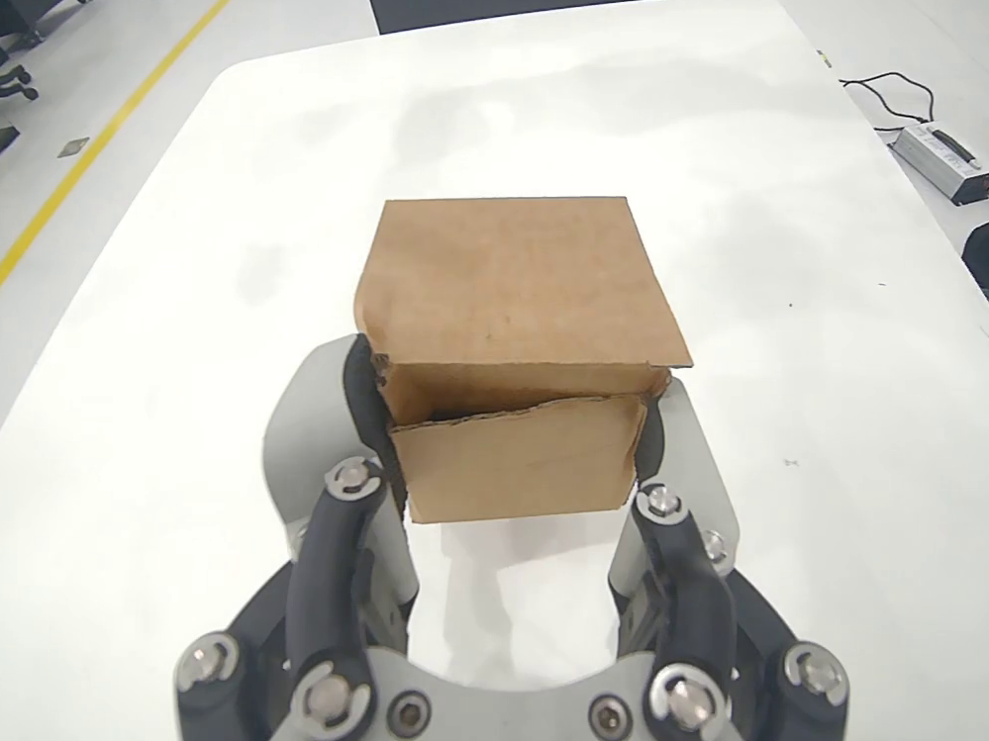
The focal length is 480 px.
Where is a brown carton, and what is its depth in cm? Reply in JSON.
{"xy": [522, 330], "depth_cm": 11.1}
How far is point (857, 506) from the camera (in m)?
0.199
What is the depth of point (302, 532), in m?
0.086
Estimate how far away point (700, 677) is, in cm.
6.1
